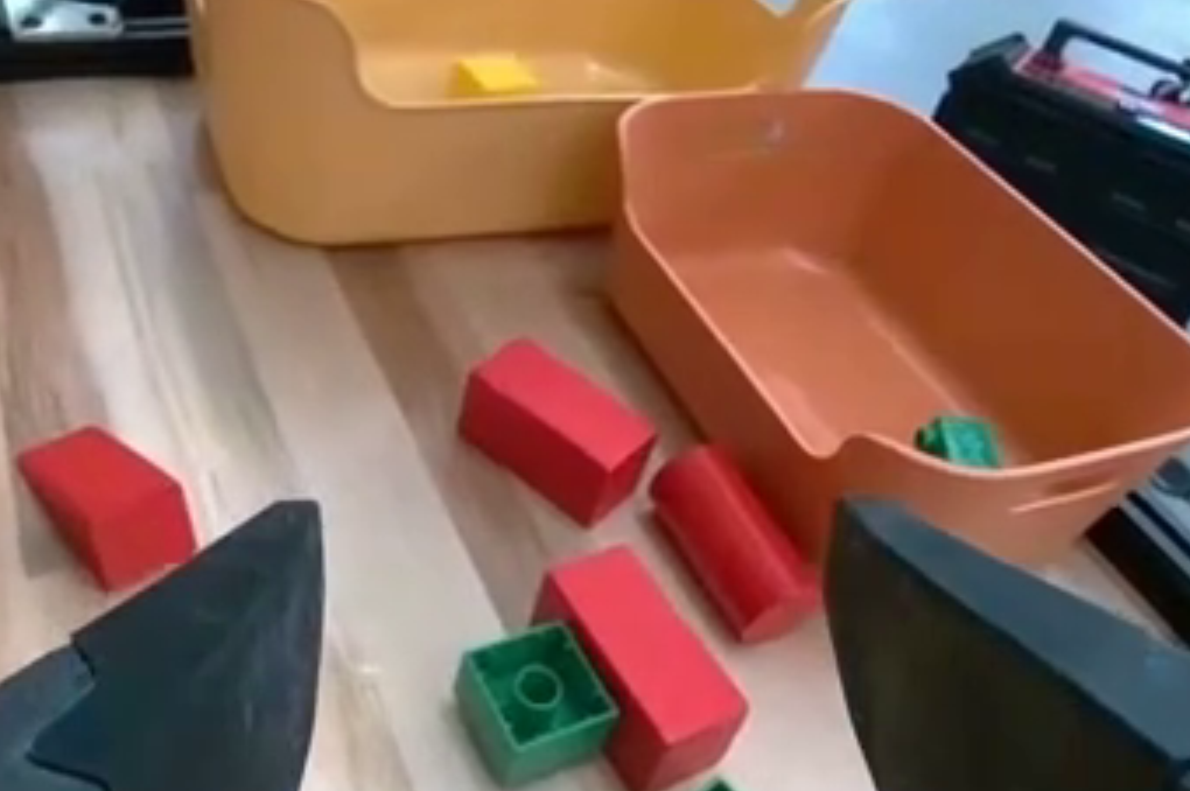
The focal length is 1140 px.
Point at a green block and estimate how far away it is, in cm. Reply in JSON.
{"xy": [533, 698], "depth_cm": 31.4}
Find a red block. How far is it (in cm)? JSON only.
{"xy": [680, 701], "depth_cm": 29.9}
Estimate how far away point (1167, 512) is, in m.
0.402
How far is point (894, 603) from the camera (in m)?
0.089
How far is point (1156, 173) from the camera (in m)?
1.848
